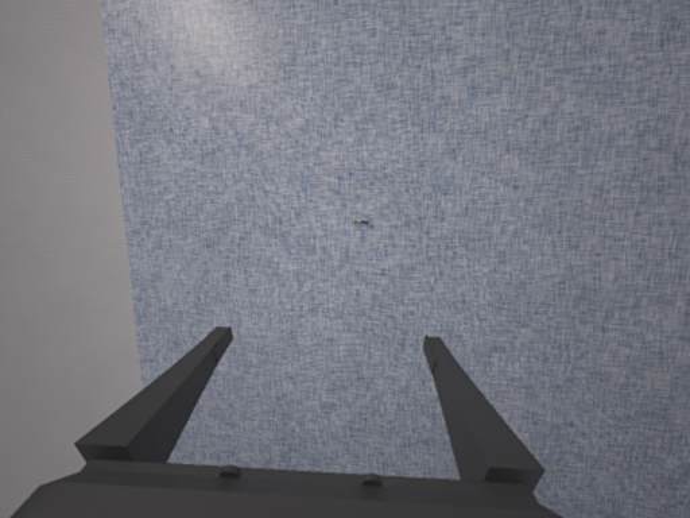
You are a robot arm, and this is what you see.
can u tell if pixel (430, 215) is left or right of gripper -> right
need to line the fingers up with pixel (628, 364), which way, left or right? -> right
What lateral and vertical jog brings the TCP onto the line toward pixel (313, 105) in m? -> 0.045 m left; 0.132 m up
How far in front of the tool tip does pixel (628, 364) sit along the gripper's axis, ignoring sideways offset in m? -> 0.159 m
